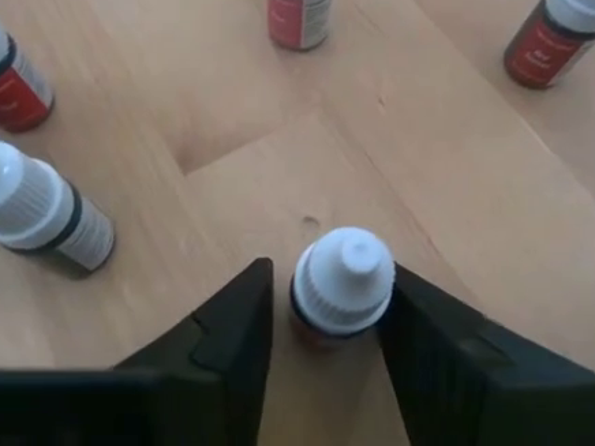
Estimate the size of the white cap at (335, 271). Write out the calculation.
Physical span: about 1.8 cm
Edges: (310, 246), (379, 315)
Apparent span = sqrt((379 - 310)^2 + (315 - 246)^2) = 98 px
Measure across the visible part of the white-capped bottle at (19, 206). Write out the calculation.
Physical span: about 1.6 cm
Edges: (0, 243), (42, 162)
Apparent span = sqrt((42 - 0)^2 + (243 - 162)^2) = 91 px
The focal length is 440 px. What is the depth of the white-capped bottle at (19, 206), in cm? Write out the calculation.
Distance from the camera = focal length * physical span / apparent span = 440 * 1.6 / 91 = 7.7 cm
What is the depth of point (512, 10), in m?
0.142
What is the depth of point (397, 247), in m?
0.110
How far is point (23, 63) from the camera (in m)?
0.110
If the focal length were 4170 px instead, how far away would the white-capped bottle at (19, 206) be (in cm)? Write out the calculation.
Distance from the camera = focal length * physical span / apparent span = 4170 * 1.6 / 91 = 73.3 cm
